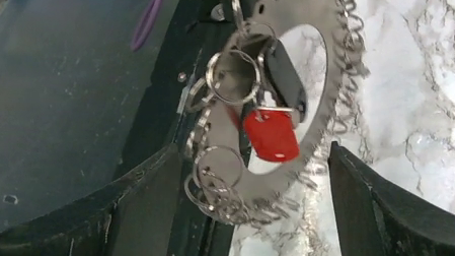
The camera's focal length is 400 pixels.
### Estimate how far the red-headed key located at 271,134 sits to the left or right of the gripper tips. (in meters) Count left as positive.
-0.006

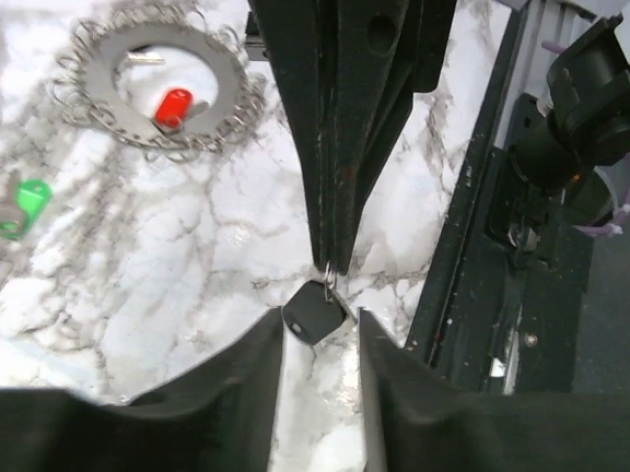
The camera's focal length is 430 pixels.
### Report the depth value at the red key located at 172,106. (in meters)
0.359

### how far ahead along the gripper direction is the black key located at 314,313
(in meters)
0.010

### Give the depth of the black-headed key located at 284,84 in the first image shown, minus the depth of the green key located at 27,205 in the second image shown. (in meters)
-0.136

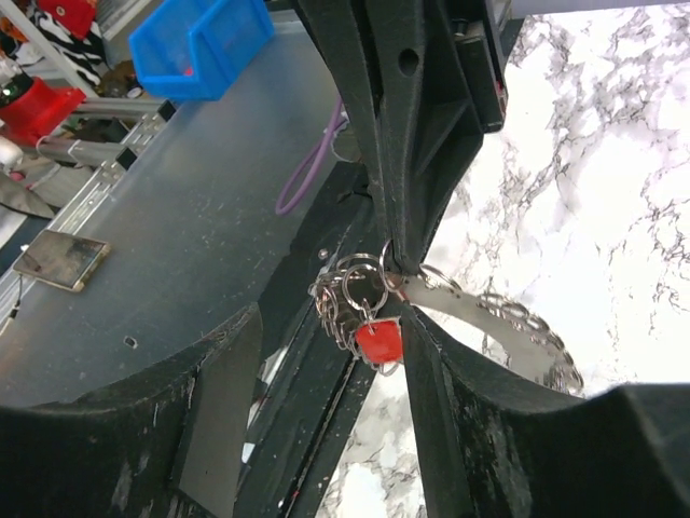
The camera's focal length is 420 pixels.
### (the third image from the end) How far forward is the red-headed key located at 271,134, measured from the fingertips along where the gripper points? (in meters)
0.014

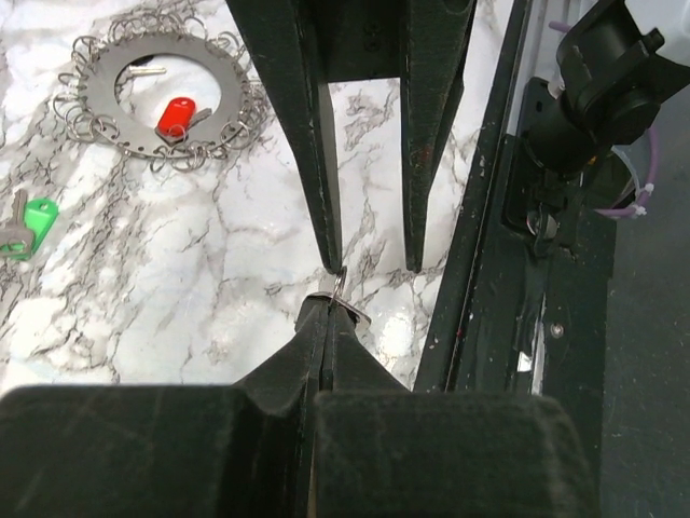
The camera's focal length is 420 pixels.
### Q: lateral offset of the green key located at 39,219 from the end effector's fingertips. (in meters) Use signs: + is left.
+0.215

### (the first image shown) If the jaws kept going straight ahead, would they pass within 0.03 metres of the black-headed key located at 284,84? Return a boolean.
True

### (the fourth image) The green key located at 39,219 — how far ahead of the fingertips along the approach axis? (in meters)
0.136

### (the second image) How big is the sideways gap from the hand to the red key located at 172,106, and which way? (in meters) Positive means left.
+0.134

